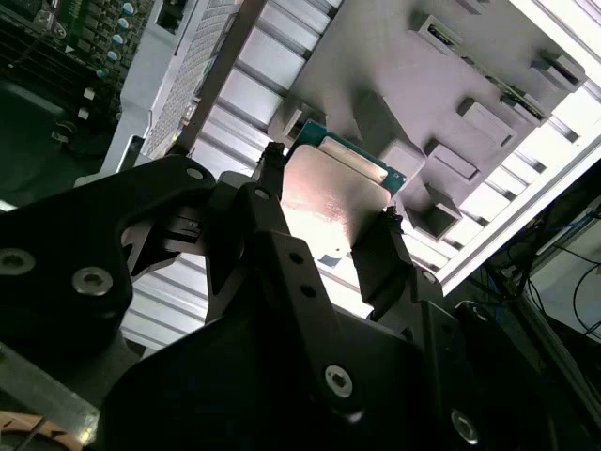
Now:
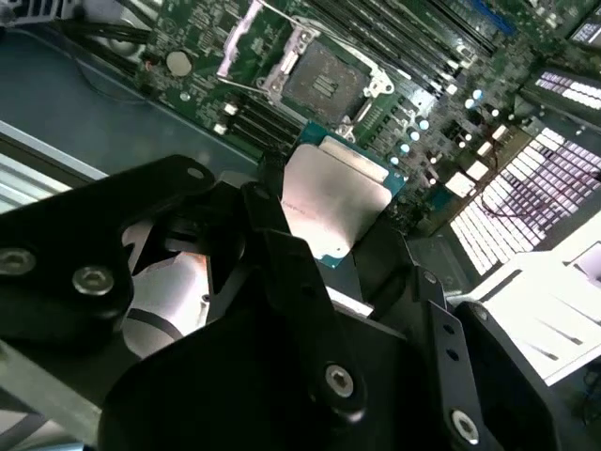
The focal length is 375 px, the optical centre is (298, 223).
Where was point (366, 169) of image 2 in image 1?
moved
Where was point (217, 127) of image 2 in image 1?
out of view
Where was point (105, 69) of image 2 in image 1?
out of view
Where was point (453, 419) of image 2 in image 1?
on the gripper
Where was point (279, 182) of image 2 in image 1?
on the gripper
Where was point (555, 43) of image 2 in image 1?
out of view
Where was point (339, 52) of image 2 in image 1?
out of view
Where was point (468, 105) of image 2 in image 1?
out of view
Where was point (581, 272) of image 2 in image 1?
hidden
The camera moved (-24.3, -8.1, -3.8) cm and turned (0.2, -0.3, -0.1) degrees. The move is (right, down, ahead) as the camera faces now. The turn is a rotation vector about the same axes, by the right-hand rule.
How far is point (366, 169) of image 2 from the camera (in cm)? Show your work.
Same point in image 1: it moved, so can't triangulate
Depth: about 13.8 cm
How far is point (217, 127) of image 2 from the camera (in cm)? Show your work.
Same point in image 1: out of view, so can't triangulate
Depth: about 32.2 cm
